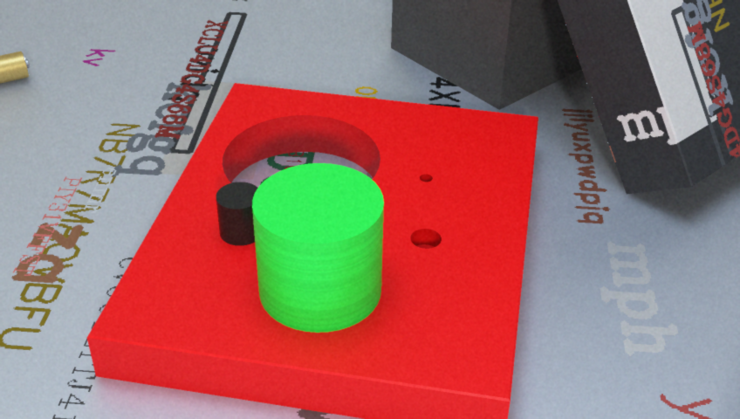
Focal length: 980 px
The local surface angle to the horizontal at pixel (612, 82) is 90 degrees.
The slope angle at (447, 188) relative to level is 0 degrees.
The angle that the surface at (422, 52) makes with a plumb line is 0 degrees.
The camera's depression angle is 38 degrees.
